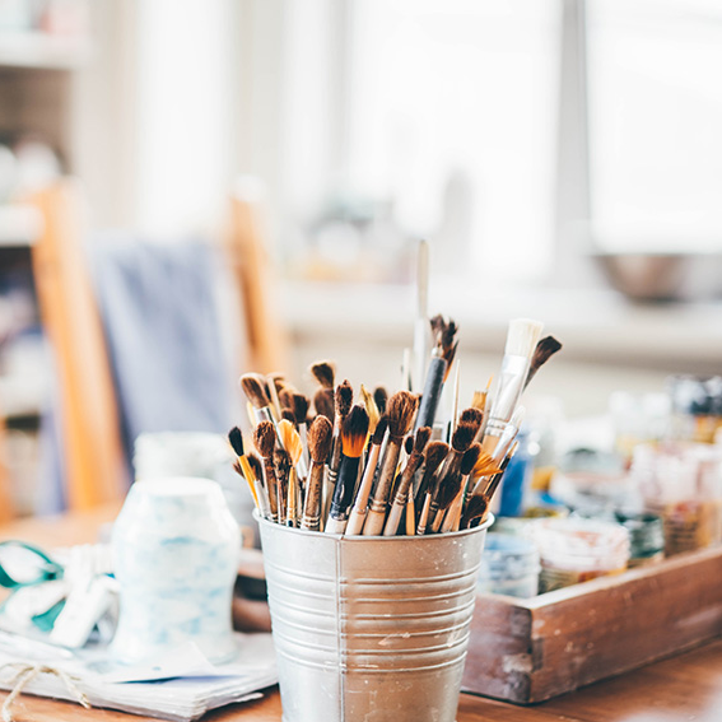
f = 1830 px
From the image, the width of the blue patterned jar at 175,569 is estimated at 3.0 inches.
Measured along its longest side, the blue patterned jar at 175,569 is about 4.2 inches.
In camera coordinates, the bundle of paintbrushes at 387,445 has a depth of 39.5 inches.
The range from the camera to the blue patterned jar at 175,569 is 44.5 inches.
